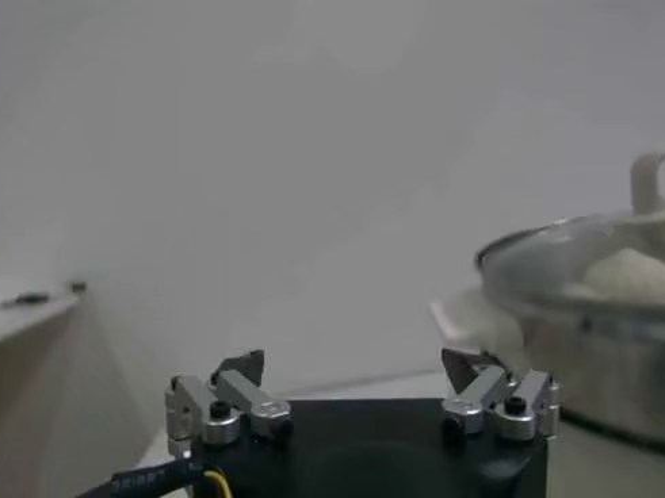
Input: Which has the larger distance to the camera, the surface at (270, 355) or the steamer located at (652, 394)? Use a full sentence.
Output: Of the surface at (270, 355) and the steamer located at (652, 394), the one with the larger depth is the surface at (270, 355).
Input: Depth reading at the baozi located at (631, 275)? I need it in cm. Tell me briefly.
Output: The baozi located at (631, 275) sits 34.5 cm from the camera.
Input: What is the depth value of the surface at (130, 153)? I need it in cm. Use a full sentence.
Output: The distance between the lens and the surface at (130, 153) is 60.2 cm.
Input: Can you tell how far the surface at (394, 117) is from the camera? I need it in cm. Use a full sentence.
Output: Measured from the camera, the surface at (394, 117) is 59.5 cm away.
